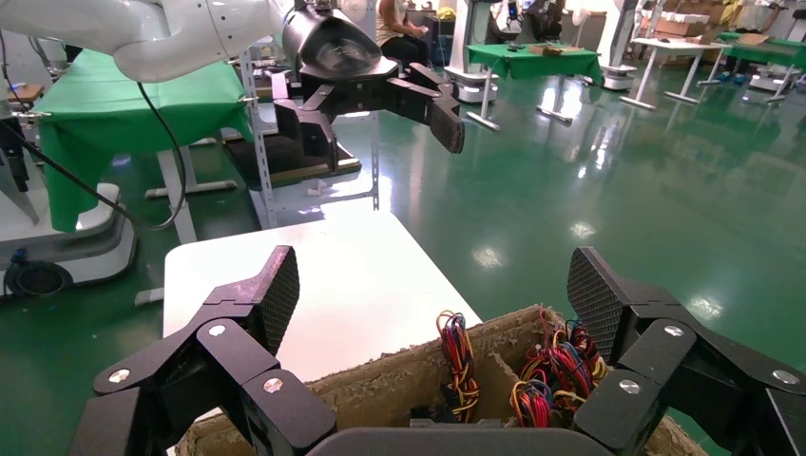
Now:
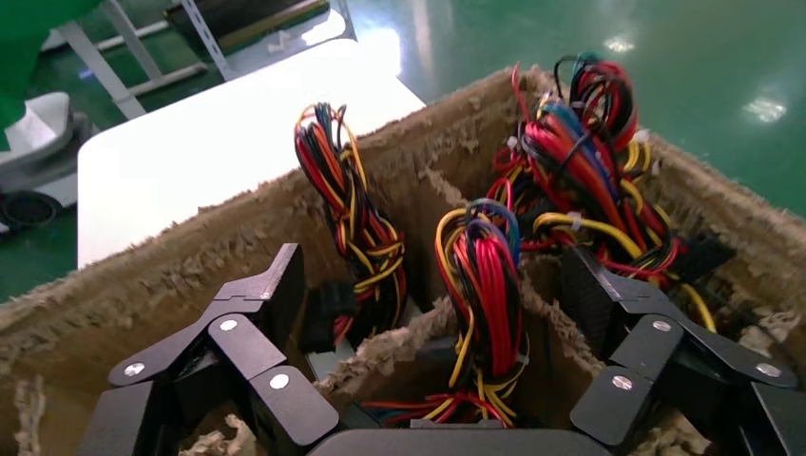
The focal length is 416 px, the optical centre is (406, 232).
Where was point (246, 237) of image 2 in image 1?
[402, 372]
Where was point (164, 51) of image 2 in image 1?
[201, 163]
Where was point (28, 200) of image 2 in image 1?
[45, 271]
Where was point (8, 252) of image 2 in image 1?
[2, 316]
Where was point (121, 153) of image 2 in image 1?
[203, 265]
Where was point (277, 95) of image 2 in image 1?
[333, 245]
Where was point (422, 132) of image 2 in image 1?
[493, 331]
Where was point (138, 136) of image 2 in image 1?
[218, 254]
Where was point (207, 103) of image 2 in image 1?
[276, 239]
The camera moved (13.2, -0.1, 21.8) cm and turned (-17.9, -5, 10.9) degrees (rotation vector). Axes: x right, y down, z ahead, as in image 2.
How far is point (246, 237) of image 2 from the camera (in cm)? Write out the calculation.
Match in image 1: (402, 372)
Lens distortion: small
With the camera's turn undone = (402, 372) rotated by (17.9, 5, -10.9) degrees = (451, 233)
Shift in x = 451 − 246 = 205 px
Pixels from centre = 451 − 406 = 45 px
Depth = (focal length × move right − pixels from centre × move ahead) / shift = (416 × 13.2 − 45 × 21.8) / 205 = (5491.2 − 981) / 205 = 4510.2 / 205 = 22.0 cm
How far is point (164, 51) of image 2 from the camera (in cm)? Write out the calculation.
Match in image 1: (201, 163)
Lens distortion: small
With the camera's turn undone = (201, 163) rotated by (17.9, 5, -10.9) degrees = (206, 65)
Shift in x = 206 − 164 = 42 px
Pixels from centre = 206 − 406 = -200 px
Depth = (focal length × move right − pixels from centre × move ahead) / shift = (416 × 13.2 − (-200) × 21.8) / 42 = (5491.2 − (-4360)) / 42 = 9851.2 / 42 = 234.6 cm
